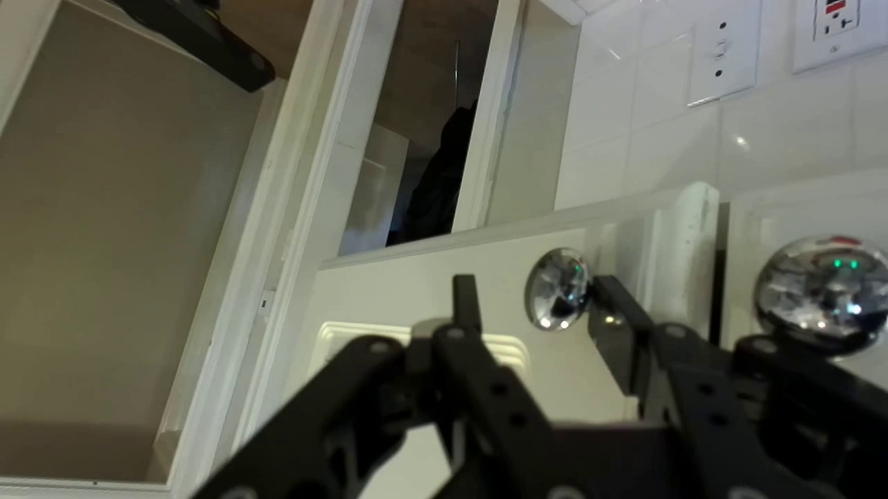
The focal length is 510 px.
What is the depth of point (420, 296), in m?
0.295
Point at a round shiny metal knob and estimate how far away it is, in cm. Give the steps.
Location: (556, 290)
Endpoints: (558, 249), (558, 330)
Apparent span = 330 - 249 = 81 px
True span ≈ 3.1 cm
Depth = focal length × true span / apparent span = 510 × 3.1 / 81 = 19.5 cm
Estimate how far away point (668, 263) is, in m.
0.170
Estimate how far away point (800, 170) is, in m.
0.462
